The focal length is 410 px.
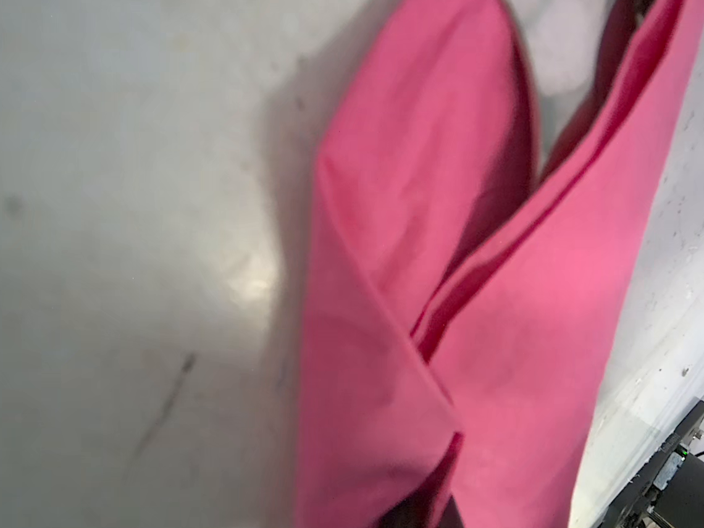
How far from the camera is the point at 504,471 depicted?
96mm

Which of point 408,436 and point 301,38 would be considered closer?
point 301,38

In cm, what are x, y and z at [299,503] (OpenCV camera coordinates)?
(-0.8, 3.9, 7.3)

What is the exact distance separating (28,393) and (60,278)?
12mm

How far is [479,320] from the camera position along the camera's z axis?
0.234ft

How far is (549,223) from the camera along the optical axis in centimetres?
6.7

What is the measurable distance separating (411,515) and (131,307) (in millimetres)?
65

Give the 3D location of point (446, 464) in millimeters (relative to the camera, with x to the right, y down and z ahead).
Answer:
(19, 38, 80)

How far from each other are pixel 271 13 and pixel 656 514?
0.457 metres

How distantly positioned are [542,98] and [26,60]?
0.056m

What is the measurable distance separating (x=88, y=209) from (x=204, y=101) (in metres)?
0.014

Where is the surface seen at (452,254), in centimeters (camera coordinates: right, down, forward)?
(1.6, -0.1, 6.5)

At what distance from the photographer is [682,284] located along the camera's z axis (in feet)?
0.538

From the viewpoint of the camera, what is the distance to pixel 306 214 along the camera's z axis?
0.176ft

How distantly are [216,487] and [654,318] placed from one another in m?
0.177

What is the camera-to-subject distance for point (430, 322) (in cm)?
6.9

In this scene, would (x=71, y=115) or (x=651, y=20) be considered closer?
(x=71, y=115)

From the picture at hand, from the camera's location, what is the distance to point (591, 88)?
0.062 meters

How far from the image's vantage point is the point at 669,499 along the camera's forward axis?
0.318 metres

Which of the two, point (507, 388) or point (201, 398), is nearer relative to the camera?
point (201, 398)

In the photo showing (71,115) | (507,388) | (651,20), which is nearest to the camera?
(71,115)

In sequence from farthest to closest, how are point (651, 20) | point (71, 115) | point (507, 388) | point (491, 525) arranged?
point (491, 525), point (507, 388), point (651, 20), point (71, 115)

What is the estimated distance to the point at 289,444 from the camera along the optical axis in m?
0.069
